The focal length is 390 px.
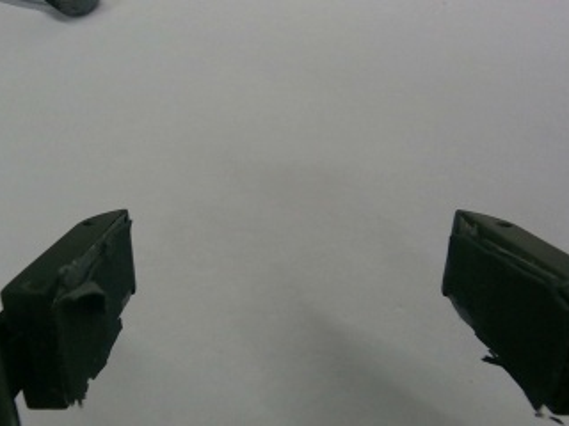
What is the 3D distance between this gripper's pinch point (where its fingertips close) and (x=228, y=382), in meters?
0.053

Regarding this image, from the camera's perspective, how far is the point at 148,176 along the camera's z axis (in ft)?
0.574

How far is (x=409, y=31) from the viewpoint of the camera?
0.255m

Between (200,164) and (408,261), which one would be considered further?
(200,164)

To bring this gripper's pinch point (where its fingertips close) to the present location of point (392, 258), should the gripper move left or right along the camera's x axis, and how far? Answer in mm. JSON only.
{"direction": "right", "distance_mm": 42}

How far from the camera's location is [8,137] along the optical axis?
18.6 cm

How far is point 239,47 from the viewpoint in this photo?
23.9 cm

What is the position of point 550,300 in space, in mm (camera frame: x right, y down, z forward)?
(44, 15, 68)

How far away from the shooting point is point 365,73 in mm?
226

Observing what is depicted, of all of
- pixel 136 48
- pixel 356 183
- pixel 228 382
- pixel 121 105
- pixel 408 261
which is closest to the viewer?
pixel 228 382

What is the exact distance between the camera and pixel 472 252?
0.088 m

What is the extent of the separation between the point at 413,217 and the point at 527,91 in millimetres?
114

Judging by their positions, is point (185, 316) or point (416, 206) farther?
point (416, 206)

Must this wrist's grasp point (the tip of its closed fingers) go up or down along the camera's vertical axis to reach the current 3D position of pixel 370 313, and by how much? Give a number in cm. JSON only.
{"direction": "down", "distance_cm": 3.0}

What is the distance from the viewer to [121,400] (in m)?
0.120

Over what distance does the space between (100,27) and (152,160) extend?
137 millimetres

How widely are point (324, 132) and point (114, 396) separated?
146 millimetres

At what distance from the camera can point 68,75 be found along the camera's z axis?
21.9 cm

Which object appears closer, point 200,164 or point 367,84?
point 200,164

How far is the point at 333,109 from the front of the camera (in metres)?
0.207

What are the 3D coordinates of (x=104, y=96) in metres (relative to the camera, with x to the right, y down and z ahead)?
(-0.101, -0.065, 0.208)

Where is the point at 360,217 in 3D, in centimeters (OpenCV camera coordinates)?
(3.1, 0.2, 16.6)

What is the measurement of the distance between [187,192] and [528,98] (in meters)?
0.185

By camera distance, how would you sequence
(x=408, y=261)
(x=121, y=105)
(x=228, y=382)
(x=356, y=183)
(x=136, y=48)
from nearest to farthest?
(x=228, y=382) → (x=408, y=261) → (x=356, y=183) → (x=121, y=105) → (x=136, y=48)

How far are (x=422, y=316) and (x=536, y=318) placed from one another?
72mm

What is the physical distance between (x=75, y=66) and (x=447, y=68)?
220 mm

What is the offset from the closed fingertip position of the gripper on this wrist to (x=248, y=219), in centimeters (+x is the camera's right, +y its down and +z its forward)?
(-1.5, -0.4, 5.1)
